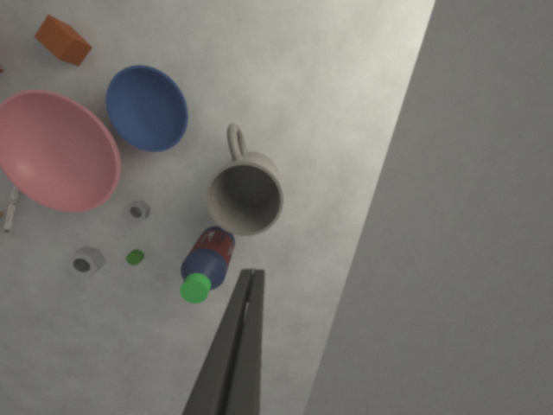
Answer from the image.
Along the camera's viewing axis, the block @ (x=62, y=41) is 239 mm out.
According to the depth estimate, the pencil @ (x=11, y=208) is 320 mm from the camera.
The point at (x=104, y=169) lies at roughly 307 mm from the camera.
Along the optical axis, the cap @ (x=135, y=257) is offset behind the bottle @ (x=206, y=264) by 82 mm.
